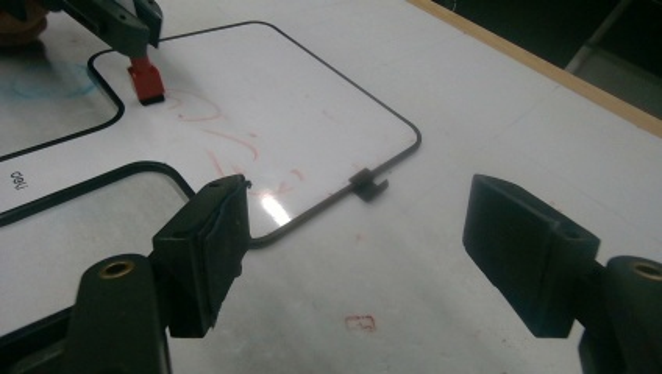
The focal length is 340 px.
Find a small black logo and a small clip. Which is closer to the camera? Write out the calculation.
Small black logo: pixel (16, 179), depth ≈ 16.8 cm
Small clip: pixel (367, 186), depth ≈ 20.7 cm
Comparison: 16.8 < 20.7
Answer: small black logo
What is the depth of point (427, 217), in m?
0.203
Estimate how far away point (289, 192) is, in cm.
19.3
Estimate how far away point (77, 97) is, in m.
0.216
